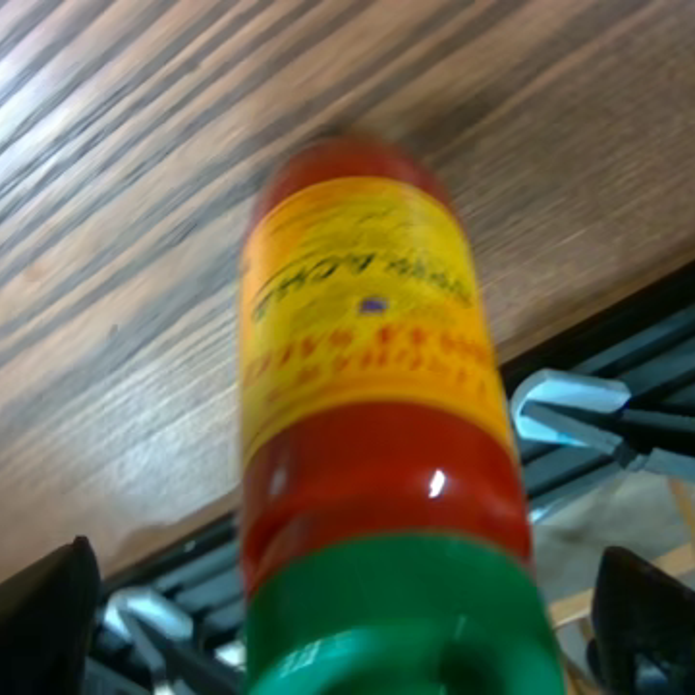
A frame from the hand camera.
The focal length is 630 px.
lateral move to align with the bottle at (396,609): Right: 0.6 centimeters
